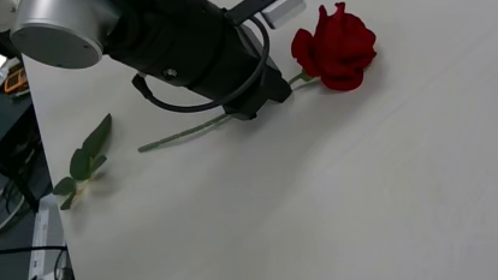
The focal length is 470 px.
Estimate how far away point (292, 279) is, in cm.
40.9
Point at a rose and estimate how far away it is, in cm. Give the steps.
Position in the image: (341, 51)
Endpoints: (311, 77), (361, 22)
Span in the image = sqrt((361 - 311)^2 + (77 - 22)^2) = 74 px
Real span: about 7.9 cm
Distance from the camera = focal length * real span / span in the image = 470 * 7.9 / 74 = 50.2 cm
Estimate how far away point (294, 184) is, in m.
0.465
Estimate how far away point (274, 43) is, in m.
0.596
